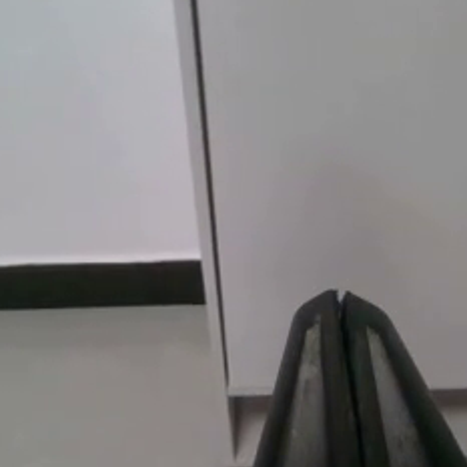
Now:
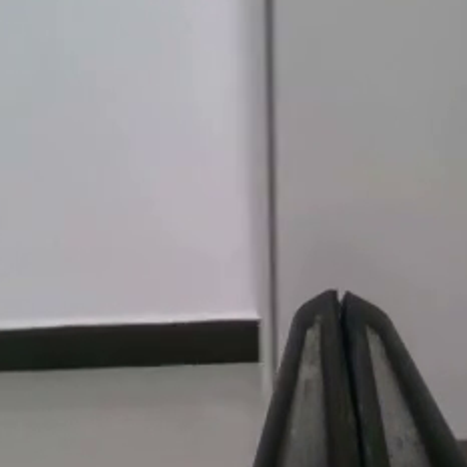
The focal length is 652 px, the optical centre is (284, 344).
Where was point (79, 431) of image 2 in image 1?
[36, 374]
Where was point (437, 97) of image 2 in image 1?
[376, 23]
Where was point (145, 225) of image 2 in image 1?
[98, 160]
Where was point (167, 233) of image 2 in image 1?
[121, 169]
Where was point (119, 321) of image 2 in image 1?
[77, 261]
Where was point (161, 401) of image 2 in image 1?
[121, 344]
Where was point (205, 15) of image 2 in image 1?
out of view
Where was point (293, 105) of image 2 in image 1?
[216, 30]
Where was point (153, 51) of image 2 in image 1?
out of view
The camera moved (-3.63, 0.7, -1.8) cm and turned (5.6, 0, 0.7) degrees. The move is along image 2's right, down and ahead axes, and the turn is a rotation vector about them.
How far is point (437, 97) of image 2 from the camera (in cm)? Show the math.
Match in image 1: (376, 23)
Lens distortion: small
Corrected for the turn = (376, 23) rotated by (-5.6, 0, -0.7) degrees = (369, 98)
Disparity in x = 369 − 437 = -68 px
Pixels from centre = 369 − 284 = 85 px
Depth = (focal length × move right − pixels from centre × move ahead) / disparity = (652 × (-3.63) − 85 × (-1.8)) / (-68) = (-2366.76 − (-153)) / (-68) = -2213.76 / (-68) = 32.6 cm
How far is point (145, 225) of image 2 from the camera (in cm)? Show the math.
Match in image 1: (98, 160)
Lens distortion: small
Corrected for the turn = (98, 160) rotated by (-5.6, 0, -0.7) degrees = (100, 229)
Disparity in x = 100 − 145 = -45 px
Pixels from centre = 100 − 284 = -184 px
Depth = (focal length × move right − pixels from centre × move ahead) / disparity = (652 × (-3.63) − (-184) × (-1.8)) / (-45) = (-2366.76 − 331.2) / (-45) = -2697.96 / (-45) = 60.0 cm
